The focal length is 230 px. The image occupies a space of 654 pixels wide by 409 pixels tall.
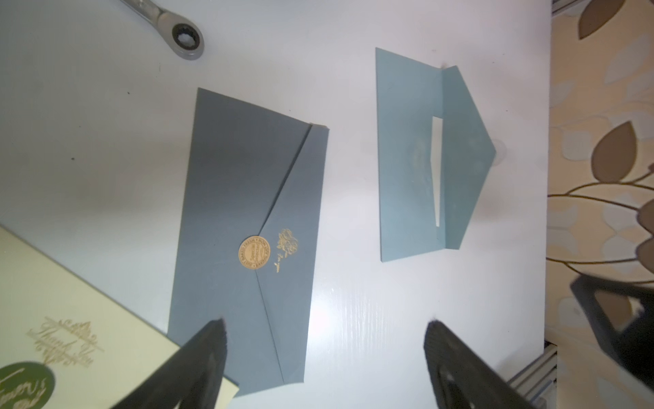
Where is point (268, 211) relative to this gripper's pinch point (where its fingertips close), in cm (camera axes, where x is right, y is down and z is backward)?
(-4.9, -4.5, -9.7)

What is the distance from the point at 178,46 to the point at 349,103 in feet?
0.474

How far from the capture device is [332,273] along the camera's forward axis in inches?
8.78

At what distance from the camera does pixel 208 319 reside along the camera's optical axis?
17.3 cm

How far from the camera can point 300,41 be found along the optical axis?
204 millimetres

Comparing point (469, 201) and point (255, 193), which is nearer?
point (255, 193)

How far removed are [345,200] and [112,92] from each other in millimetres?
188

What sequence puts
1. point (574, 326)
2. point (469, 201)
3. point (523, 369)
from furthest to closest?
point (574, 326), point (523, 369), point (469, 201)

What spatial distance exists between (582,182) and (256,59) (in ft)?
2.216

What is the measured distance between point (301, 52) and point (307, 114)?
5.1cm

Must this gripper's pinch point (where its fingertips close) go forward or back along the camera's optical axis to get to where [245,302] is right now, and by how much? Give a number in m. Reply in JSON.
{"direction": "forward", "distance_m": 0.090}

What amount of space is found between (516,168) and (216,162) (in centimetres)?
48.3

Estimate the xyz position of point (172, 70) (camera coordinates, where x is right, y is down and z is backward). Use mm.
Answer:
(-107, -87, -159)

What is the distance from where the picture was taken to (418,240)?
11.08 inches

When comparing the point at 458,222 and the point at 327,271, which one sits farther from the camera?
the point at 458,222

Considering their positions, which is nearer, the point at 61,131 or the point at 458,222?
the point at 61,131

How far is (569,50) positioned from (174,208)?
0.797 meters

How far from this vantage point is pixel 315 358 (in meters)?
0.217

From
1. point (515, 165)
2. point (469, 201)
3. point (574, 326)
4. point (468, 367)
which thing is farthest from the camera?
point (574, 326)

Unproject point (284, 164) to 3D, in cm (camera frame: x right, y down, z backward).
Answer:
(-3.6, -3.2, -19.8)

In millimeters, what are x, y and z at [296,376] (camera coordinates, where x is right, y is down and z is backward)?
(-27, 148, -208)

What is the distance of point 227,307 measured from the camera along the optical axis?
17.9 cm

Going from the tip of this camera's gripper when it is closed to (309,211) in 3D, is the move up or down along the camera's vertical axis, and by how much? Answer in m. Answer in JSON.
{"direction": "up", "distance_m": 0.044}

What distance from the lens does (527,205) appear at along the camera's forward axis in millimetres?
429

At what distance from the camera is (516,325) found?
0.413 meters

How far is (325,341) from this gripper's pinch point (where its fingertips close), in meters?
0.146

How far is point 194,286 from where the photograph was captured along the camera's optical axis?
168 mm
